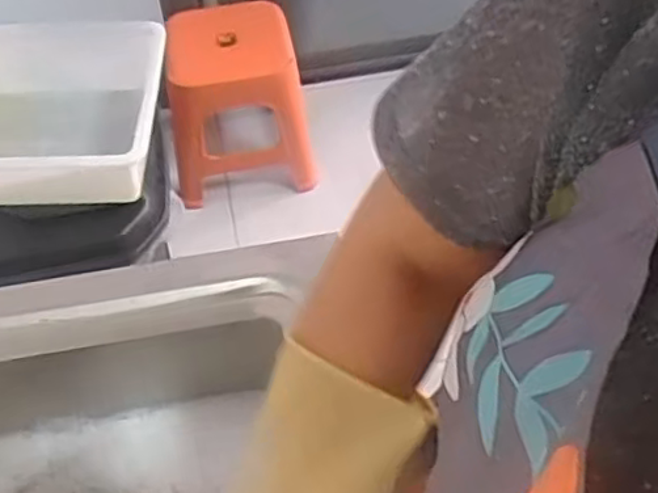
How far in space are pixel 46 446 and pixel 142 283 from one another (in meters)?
0.21

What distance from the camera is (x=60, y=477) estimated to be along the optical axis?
2.434ft

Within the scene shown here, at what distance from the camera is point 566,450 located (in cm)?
20.0

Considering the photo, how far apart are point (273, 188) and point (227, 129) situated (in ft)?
0.64

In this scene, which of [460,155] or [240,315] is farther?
[240,315]

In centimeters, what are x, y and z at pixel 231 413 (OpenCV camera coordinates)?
(-9.7, 16.3, 75.9)

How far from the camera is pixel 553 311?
0.25m

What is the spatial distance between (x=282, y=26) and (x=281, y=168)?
0.31 metres

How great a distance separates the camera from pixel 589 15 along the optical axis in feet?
0.75

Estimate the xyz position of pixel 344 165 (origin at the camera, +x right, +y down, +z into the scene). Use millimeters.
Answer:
(32, -187, 1775)

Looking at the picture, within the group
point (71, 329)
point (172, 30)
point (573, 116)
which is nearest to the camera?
point (573, 116)

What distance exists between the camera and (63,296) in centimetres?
66.5

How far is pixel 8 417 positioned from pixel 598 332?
64.1cm

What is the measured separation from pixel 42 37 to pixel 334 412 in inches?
34.73

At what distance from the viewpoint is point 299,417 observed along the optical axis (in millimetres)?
395

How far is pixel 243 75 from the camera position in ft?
5.03

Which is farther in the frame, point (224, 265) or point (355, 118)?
point (355, 118)

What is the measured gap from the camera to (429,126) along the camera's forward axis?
31.7 cm

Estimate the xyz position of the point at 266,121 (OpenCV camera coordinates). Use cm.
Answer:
(-13.6, -27.1, 163.7)

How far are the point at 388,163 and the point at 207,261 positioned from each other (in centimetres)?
37.4

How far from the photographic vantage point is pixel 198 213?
168.4 cm

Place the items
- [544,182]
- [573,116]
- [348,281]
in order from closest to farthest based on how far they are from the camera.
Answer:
[573,116], [544,182], [348,281]

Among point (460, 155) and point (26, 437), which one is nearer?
point (460, 155)
